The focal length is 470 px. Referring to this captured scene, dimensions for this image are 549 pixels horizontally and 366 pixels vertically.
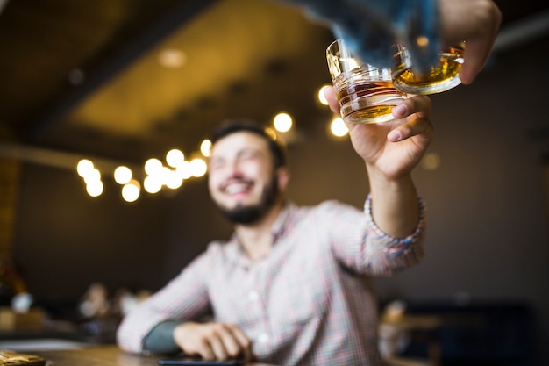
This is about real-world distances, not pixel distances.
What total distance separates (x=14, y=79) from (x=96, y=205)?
3.26 metres

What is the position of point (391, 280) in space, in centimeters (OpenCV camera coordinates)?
(142, 118, 571)

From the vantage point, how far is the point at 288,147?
7.25m

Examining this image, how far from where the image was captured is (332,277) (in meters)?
1.21

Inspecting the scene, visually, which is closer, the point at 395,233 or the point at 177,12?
the point at 395,233

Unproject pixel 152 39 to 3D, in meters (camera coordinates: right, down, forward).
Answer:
(-1.18, -1.38, 4.56)

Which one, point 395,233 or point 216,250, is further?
point 216,250

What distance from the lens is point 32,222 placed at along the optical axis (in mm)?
7809

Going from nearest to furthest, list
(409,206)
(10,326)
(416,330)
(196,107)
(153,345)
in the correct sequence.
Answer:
(409,206), (153,345), (10,326), (416,330), (196,107)

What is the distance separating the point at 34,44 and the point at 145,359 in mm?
4794

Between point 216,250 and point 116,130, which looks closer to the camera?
point 216,250

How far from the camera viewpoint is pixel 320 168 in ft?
22.2

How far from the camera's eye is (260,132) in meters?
1.50

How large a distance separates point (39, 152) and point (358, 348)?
8033 mm

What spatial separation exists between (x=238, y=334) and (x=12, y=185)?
7841 mm

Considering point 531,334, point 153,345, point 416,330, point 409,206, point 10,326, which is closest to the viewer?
point 409,206

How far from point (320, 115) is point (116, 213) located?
4.46 metres

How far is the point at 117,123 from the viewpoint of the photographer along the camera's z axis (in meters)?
6.83

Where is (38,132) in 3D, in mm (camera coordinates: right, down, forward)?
(-3711, -785, 7398)

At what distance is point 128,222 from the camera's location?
8930mm

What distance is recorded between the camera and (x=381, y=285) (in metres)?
5.80

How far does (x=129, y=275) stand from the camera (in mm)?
8750

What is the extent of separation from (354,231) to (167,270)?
8.42 metres
